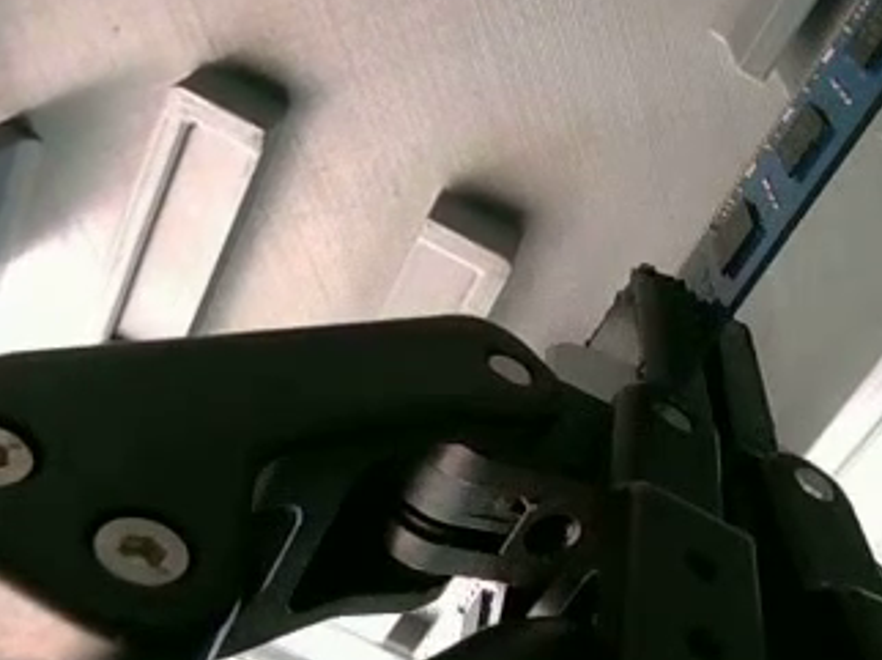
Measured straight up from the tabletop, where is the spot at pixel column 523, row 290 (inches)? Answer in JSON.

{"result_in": 0.0}

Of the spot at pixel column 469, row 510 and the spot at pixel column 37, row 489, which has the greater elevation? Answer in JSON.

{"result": "spot at pixel column 37, row 489"}

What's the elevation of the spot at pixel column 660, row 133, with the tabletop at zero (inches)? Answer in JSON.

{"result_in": 0.0}

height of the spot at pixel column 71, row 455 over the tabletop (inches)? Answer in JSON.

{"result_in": 5.0}

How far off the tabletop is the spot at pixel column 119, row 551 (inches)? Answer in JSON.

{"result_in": 5.3}

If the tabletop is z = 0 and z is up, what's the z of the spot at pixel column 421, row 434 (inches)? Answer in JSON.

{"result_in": 4.1}

